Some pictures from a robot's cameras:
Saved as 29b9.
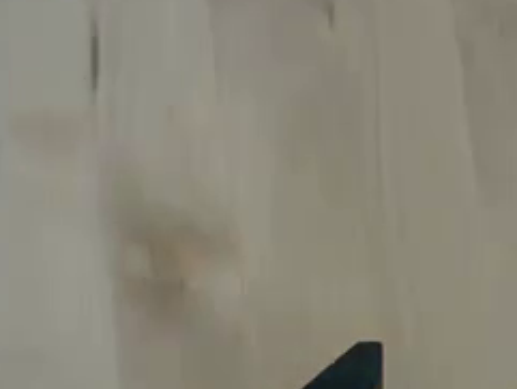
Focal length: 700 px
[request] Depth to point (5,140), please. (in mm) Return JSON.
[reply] {"answer_mm": 268}
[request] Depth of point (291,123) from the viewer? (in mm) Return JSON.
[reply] {"answer_mm": 270}
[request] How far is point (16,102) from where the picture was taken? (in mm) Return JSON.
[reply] {"answer_mm": 270}
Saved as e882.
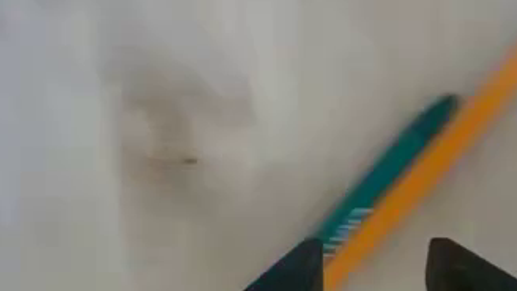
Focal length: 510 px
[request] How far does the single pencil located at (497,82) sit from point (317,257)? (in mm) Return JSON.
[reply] {"answer_mm": 76}
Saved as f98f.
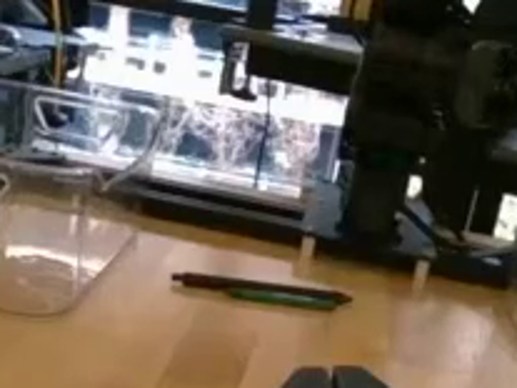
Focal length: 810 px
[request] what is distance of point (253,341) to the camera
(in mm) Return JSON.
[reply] {"answer_mm": 593}
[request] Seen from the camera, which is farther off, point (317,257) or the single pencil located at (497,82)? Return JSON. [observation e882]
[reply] {"answer": "single pencil located at (497,82)"}
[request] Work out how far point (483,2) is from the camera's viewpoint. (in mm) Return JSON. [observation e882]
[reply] {"answer_mm": 133}
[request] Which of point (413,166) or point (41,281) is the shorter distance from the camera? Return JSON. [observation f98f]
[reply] {"answer": "point (41,281)"}
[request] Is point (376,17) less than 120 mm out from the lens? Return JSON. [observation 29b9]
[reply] {"answer": false}
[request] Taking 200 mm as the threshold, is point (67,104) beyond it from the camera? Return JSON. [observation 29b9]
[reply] {"answer": true}
